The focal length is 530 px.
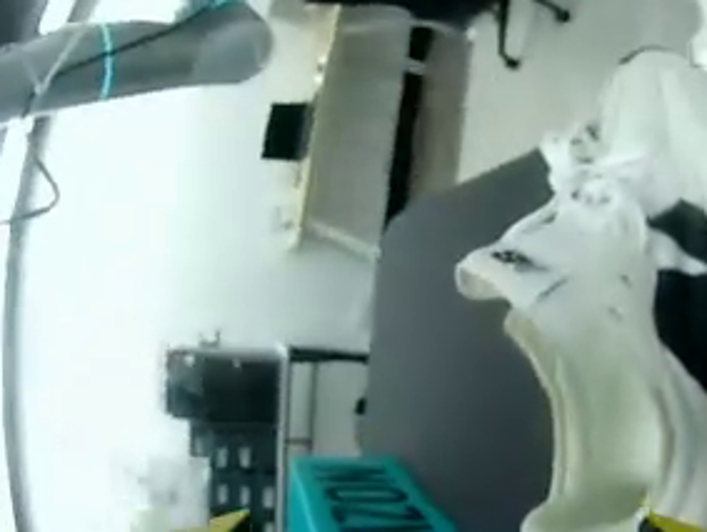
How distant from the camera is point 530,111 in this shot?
1.970m

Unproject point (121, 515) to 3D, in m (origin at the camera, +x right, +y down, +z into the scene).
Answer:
(-1.577, 1.534, 2.918)

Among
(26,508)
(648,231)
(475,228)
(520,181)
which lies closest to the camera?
(648,231)

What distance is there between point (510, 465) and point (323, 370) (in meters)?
2.814

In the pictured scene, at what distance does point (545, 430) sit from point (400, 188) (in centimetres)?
308.4

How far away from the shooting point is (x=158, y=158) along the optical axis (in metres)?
3.038

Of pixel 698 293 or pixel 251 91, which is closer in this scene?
pixel 698 293

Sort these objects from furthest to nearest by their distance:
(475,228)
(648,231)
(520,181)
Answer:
(475,228) > (520,181) > (648,231)

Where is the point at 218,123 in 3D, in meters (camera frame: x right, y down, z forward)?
(-0.847, -0.875, 3.107)

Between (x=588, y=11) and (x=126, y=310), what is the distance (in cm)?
283.0

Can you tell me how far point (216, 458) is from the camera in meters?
2.685

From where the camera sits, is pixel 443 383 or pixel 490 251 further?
pixel 443 383

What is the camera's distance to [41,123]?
289.6 cm

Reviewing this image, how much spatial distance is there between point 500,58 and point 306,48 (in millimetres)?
1436

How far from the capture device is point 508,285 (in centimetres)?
20.0

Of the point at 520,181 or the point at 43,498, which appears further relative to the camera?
the point at 43,498

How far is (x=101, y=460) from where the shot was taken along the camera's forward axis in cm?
291.2

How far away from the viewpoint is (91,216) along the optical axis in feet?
9.688

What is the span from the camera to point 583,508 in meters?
0.203

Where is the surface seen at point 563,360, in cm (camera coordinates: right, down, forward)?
(10.0, 4.5, 23.6)

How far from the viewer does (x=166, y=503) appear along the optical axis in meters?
2.685

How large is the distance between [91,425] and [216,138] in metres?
1.907

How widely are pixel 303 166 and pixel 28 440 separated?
2451 mm
